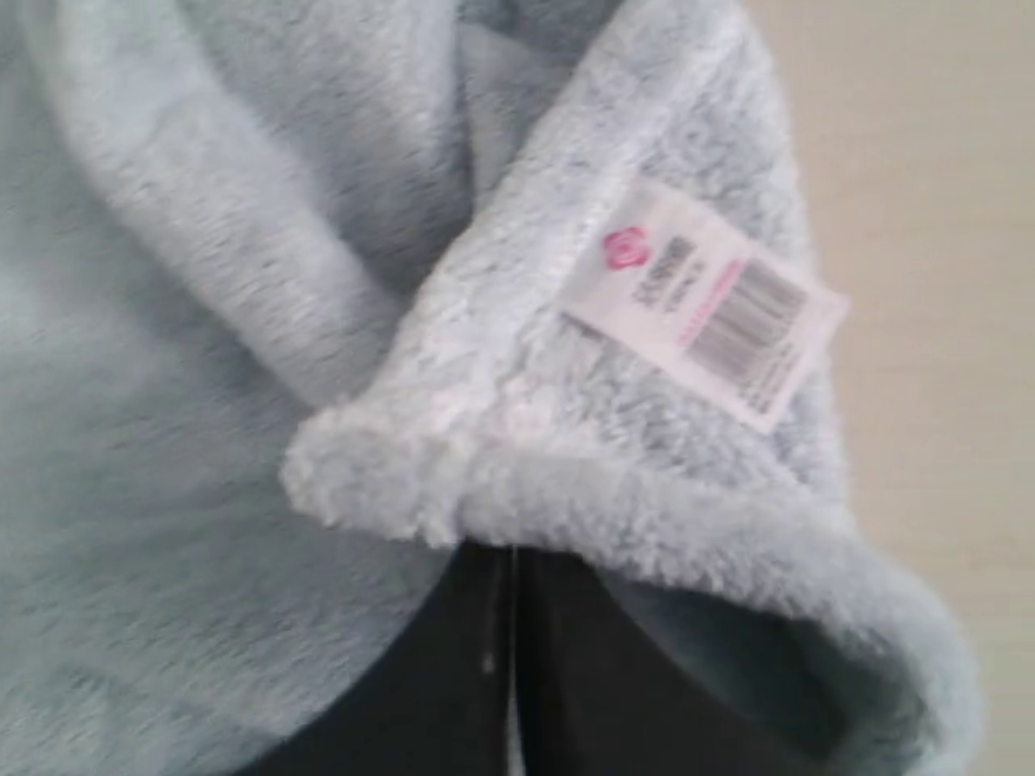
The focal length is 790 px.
**Question:** What's the camera's distance to the small white label at (x=709, y=303)?
**Answer:** ~14.2 cm

**Question:** Longest side of the small white label at (x=709, y=303) — how long?
**Answer:** ~4.3 cm

